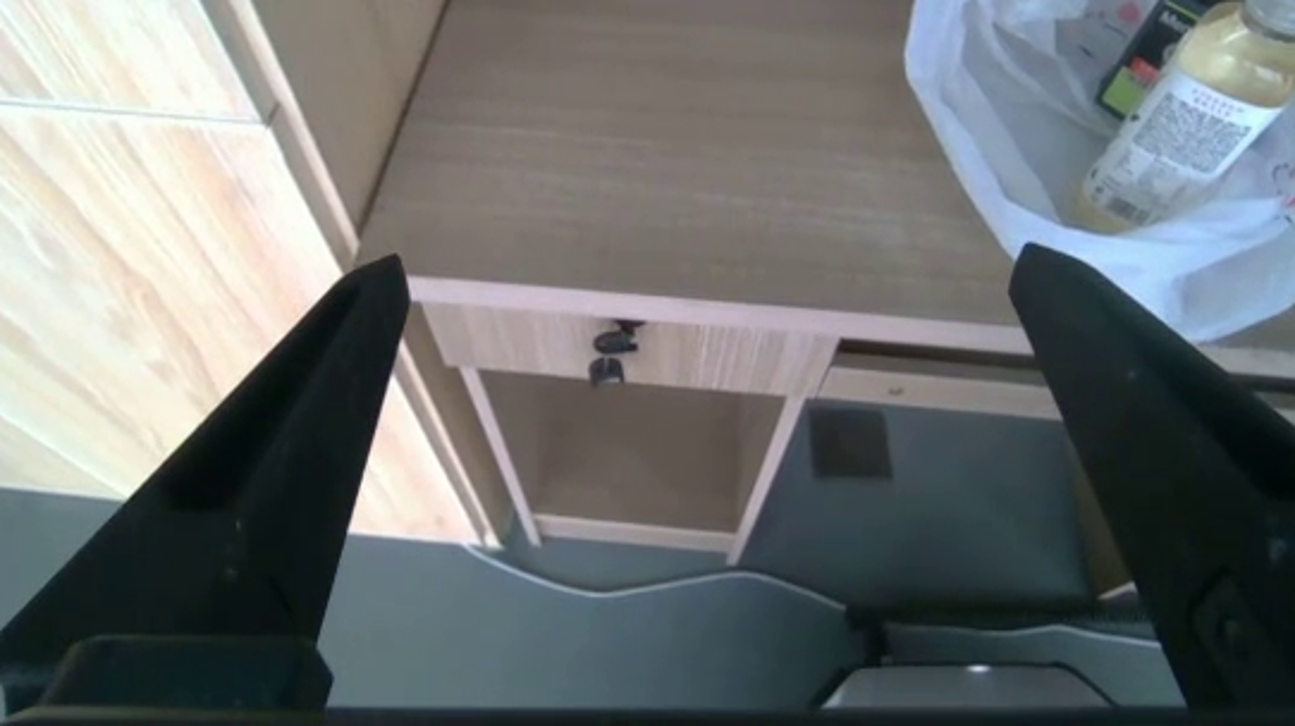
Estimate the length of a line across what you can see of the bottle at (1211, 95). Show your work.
Real size ≈ 5.8 cm
Edge pixels: (1171, 62), (1257, 134)
Size in the image = √((1257 - 1171)² + (134 - 62)²) = 112 px
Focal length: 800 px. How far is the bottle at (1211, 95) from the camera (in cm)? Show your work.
Depth = focal length × real size / size in the image = 800 × 5.8 / 112 = 41.4 cm
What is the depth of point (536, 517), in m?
1.013
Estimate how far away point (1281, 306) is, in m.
0.462
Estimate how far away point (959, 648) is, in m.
1.034
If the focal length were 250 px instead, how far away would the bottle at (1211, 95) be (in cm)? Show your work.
Depth = focal length × real size / size in the image = 250 × 5.8 / 112 = 12.9 cm
